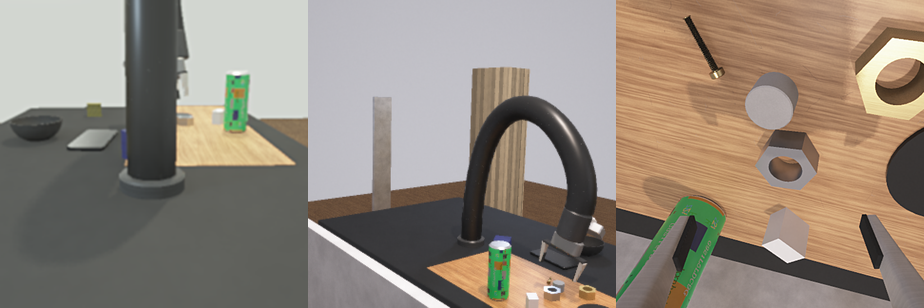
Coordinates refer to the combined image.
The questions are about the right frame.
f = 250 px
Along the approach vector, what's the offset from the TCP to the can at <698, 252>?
1.7 inches
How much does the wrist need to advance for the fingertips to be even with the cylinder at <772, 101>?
1.6 inches
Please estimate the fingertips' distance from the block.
3.6 inches
